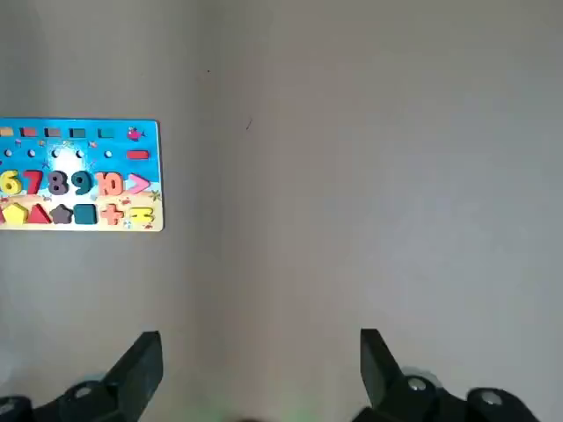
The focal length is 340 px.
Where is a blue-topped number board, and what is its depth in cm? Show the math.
Position in the image: (75, 173)
Edges: (81, 119), (81, 229)
Size in the image = 229 - 119 = 110 px
True size ≈ 17.8 cm
Depth = focal length × true size / size in the image = 340 × 17.8 / 110 = 55.0 cm
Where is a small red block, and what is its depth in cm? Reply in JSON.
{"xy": [132, 154], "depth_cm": 53.5}
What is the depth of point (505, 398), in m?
0.088
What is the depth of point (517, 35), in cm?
49.8
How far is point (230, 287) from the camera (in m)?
0.582
